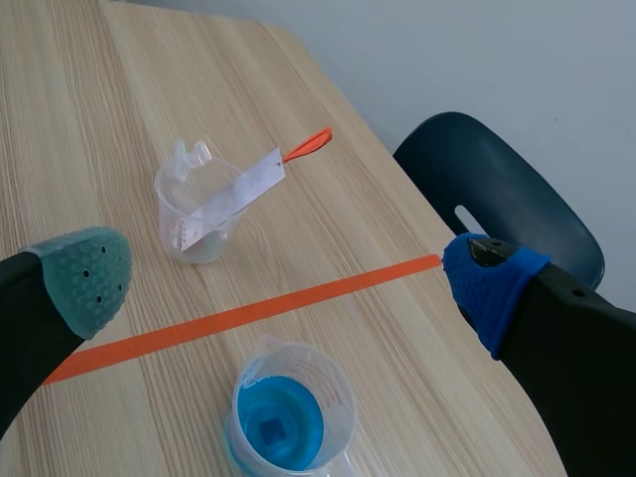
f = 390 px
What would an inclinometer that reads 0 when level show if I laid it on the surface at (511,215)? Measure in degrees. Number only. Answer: 60
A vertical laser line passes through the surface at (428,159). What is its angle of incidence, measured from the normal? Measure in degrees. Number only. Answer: 75
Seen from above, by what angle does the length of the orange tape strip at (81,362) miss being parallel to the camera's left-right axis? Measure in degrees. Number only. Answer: 28
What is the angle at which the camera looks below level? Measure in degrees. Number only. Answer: 46
